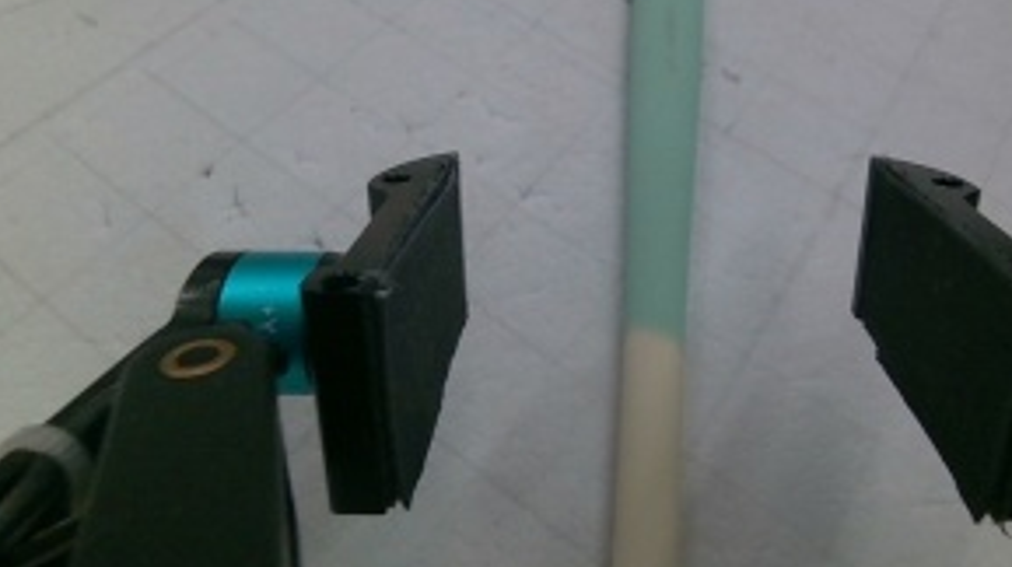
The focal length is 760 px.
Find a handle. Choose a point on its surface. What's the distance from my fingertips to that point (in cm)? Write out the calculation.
Where the fingertips would meet: at (653, 224), depth ≈ 11.4 cm
Handle: at (663, 159), depth ≈ 14.1 cm
Ahead = object depth − fingertip depth = 14.1 − 11.4 = 2.7 cm
Right of the fingertips ≈ 0.4 cm
Down from the fingertips ≈ -1.0 cm
Total distance = √(ahead² + right² + down²) = √(2.7² + 0.4² + (-1.0)²) = 2.9 cm
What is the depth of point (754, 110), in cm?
15.7
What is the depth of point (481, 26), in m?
0.161
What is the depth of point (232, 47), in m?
0.151
